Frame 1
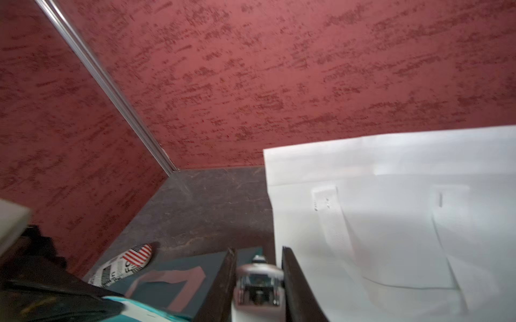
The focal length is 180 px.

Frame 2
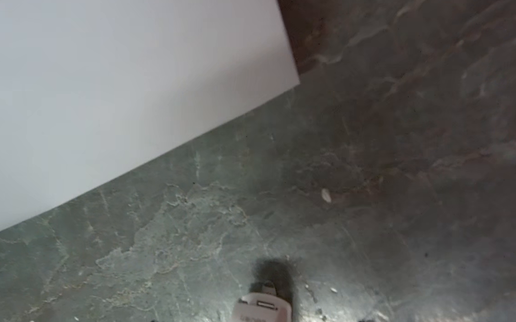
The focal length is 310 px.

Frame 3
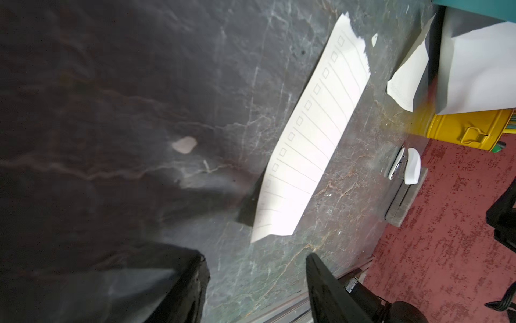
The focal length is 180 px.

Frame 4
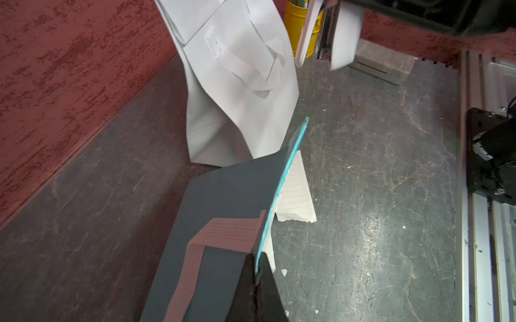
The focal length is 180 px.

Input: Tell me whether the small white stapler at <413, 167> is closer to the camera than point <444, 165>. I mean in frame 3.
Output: yep
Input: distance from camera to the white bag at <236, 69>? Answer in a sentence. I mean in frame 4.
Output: The camera is separated from the white bag at <236, 69> by 23 cm.
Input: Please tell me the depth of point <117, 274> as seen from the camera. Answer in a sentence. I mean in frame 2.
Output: Along the camera's viewing axis, point <117, 274> is 17 cm out.
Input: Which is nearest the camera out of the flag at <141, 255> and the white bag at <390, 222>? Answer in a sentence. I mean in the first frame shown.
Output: Checking the flag at <141, 255> against the white bag at <390, 222>, the one with less depth is the white bag.
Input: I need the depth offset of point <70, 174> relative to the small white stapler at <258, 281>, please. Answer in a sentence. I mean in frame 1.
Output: The additional distance from the camera to point <70, 174>, beyond the small white stapler at <258, 281>, is 47 cm.
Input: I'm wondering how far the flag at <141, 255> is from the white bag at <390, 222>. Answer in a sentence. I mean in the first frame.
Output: Measured point to point, the white bag at <390, 222> and the flag at <141, 255> are 55 cm apart.
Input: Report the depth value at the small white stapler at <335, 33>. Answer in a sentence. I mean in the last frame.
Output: The camera is separated from the small white stapler at <335, 33> by 12 cm.
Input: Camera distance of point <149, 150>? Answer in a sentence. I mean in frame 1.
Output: From where the picture was taken, point <149, 150> is about 77 cm away.
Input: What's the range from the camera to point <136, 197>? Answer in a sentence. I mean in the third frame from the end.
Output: Looking through the camera, point <136, 197> is about 17 cm away.
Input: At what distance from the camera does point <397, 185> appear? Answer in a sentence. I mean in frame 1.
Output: From the lens, point <397, 185> is about 18 cm away.
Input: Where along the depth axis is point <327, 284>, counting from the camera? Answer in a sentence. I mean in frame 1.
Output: Point <327, 284> appears at a camera distance of 21 cm.
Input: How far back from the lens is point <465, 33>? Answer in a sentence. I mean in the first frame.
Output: The camera sees point <465, 33> at a depth of 31 cm.
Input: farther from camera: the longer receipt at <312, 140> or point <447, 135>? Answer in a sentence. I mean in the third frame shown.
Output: Seen from the camera, of the longer receipt at <312, 140> and point <447, 135> the further one is point <447, 135>.
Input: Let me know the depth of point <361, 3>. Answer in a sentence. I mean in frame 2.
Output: Point <361, 3> appears at a camera distance of 13 cm.
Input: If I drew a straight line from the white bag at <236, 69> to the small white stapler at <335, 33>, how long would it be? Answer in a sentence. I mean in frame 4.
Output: The distance from the white bag at <236, 69> to the small white stapler at <335, 33> is 14 cm.
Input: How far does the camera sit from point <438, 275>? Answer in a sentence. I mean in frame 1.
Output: The estimated depth of point <438, 275> from the camera is 18 cm.
